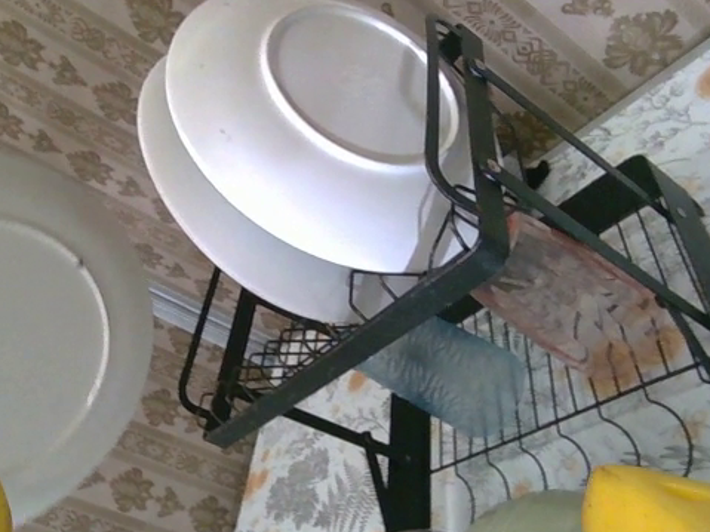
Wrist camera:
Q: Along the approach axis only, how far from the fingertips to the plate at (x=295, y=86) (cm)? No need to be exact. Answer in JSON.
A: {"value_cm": 23}
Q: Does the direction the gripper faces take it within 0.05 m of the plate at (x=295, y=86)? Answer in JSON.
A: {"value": true}
